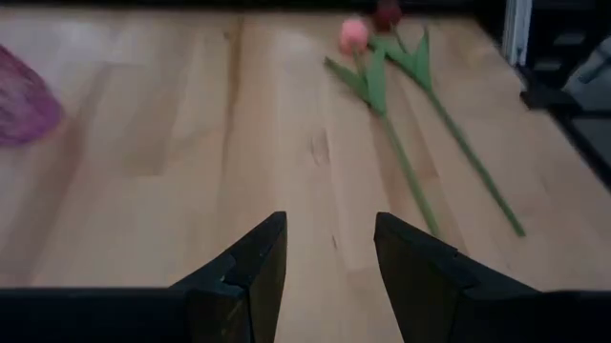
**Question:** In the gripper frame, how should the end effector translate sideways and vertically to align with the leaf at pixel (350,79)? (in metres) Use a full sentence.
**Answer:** Aligning the claw with the leaf at pixel (350,79) in the end effector's frame takes 0.035 m to the right and 0.038 m up.

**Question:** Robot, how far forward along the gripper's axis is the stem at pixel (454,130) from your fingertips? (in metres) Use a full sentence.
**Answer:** The stem at pixel (454,130) lies ahead of the gripper tips, along the gripper axis, by 0.196 m.

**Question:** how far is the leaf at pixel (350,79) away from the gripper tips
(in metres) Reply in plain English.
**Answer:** Straight-line range from the fingertips to the leaf at pixel (350,79): 0.251 m.

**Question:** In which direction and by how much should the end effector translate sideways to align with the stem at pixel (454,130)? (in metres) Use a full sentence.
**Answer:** With respect to the gripper tips, the lateral displacement of the stem at pixel (454,130) is 0.131 m to the right.

